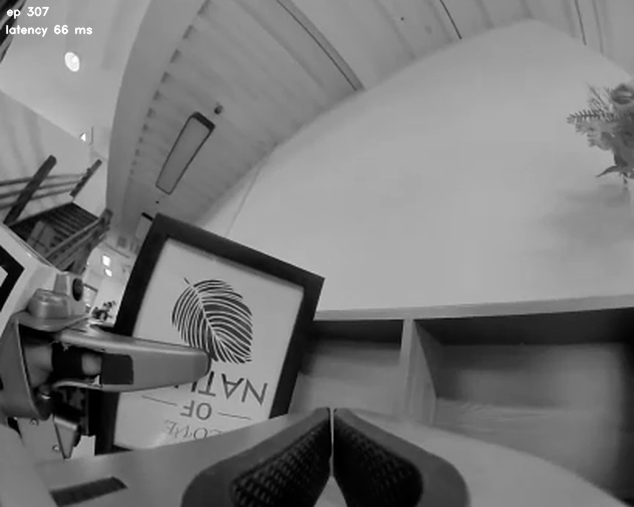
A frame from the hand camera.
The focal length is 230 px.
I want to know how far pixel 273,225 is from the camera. approximately 104.7cm
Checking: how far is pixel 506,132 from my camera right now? approximately 46.2cm
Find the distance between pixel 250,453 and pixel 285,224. approximately 93.6cm
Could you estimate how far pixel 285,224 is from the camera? approximately 96.5cm
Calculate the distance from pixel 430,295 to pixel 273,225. approximately 79.2cm
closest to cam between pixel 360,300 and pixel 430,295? pixel 430,295
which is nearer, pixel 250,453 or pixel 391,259 pixel 250,453
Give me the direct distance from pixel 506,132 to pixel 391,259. approximately 44.4cm
